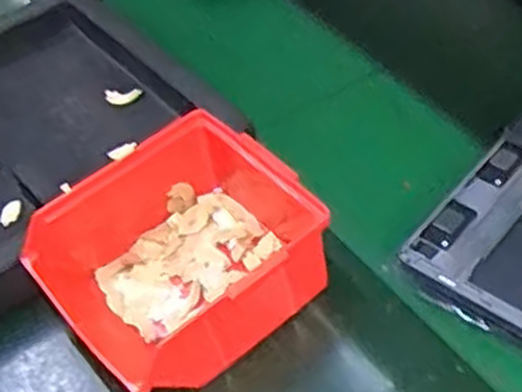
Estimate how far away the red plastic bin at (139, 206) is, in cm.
44.9
